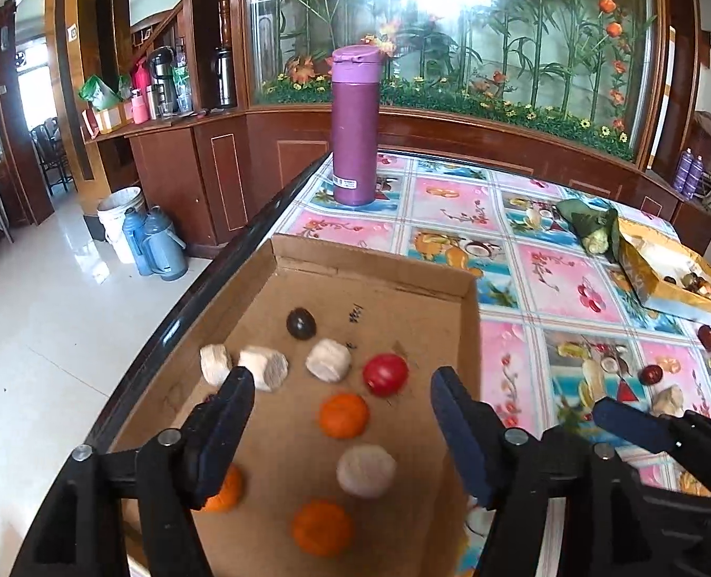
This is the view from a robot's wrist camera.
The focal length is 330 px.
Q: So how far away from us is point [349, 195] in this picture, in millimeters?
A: It's about 440 mm away.
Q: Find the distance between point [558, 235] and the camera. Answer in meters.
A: Maybe 0.416 m.
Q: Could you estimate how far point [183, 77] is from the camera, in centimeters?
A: Maybe 113.7 cm.
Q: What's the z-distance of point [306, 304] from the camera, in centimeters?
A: It's 29.2 cm away.
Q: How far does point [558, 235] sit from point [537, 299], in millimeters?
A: approx 177 mm
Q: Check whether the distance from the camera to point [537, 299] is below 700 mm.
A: yes
